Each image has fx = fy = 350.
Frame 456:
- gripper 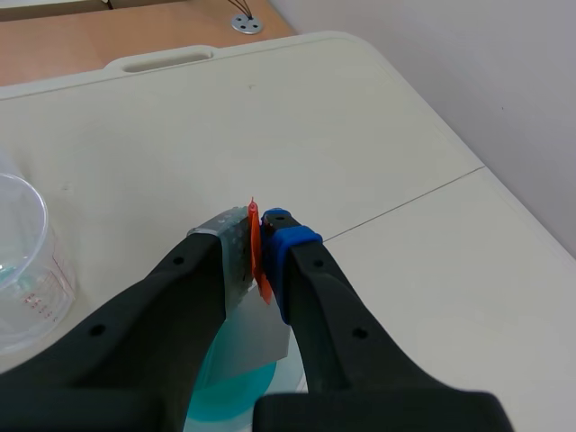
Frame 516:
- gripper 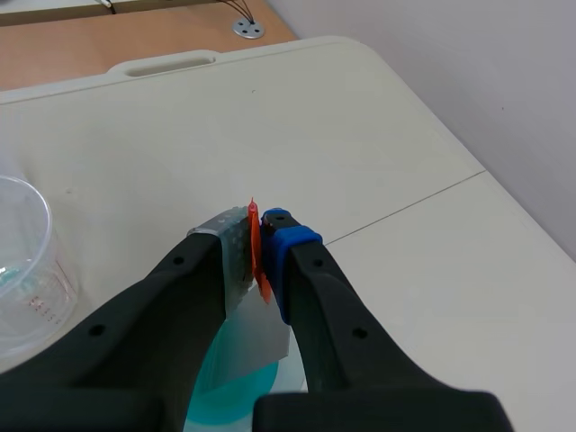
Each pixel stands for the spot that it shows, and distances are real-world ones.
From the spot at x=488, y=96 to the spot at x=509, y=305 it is 332 mm.
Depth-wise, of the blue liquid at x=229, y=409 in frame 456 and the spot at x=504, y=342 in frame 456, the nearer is the blue liquid at x=229, y=409 in frame 456.
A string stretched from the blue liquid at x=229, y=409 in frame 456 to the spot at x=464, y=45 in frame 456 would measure 555 mm.
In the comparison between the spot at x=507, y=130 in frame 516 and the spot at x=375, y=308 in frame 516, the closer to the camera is the spot at x=375, y=308 in frame 516.
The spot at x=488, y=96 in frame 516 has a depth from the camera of 511 mm.
